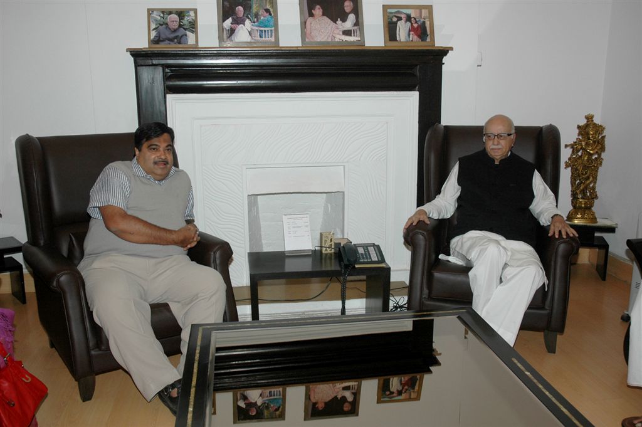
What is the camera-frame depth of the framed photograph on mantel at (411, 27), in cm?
361.5
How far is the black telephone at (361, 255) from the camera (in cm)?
302.5
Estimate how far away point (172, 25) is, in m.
3.410
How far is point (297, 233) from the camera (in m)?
3.252
